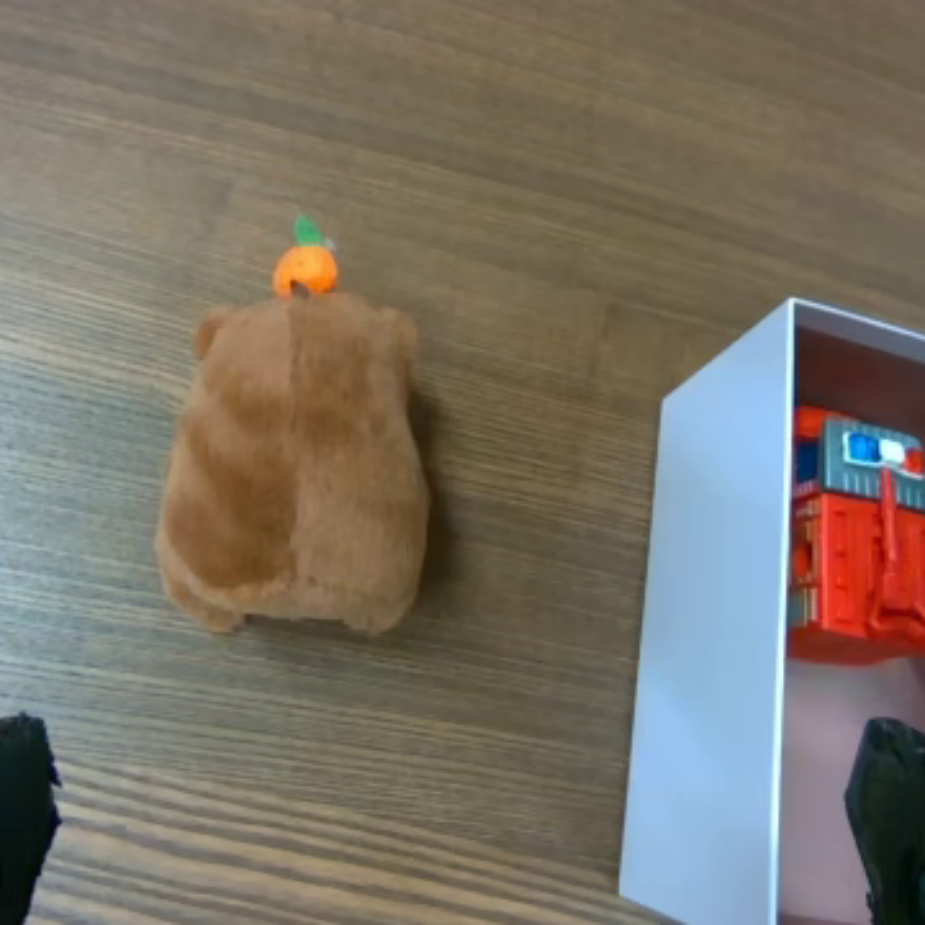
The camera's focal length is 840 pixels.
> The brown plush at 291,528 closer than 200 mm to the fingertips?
yes
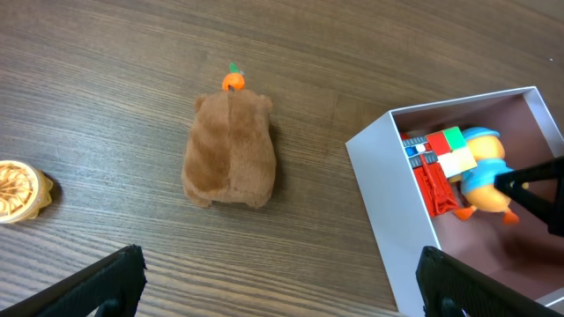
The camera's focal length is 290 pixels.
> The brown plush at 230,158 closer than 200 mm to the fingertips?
yes
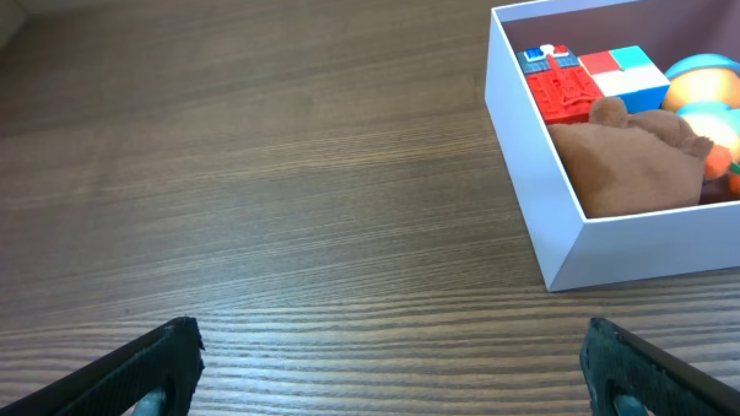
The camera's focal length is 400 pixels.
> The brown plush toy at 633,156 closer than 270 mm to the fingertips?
yes
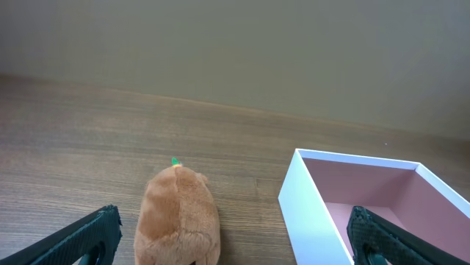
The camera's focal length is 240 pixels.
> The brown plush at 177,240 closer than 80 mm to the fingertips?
no
